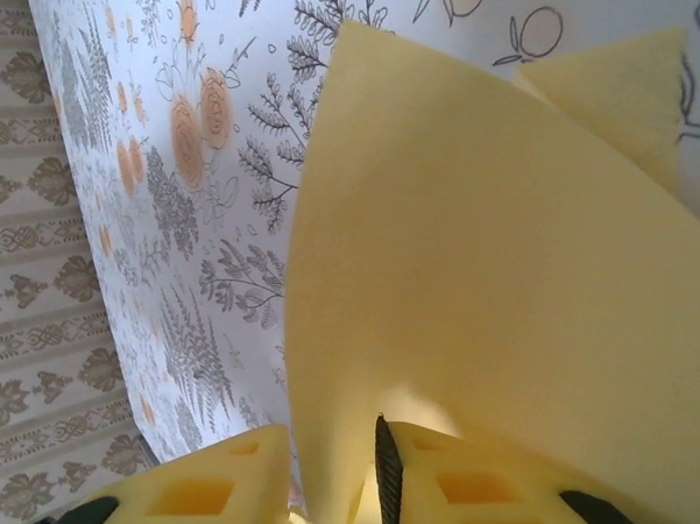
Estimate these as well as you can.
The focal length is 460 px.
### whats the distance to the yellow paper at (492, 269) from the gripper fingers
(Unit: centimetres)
Approx. 4.7 centimeters

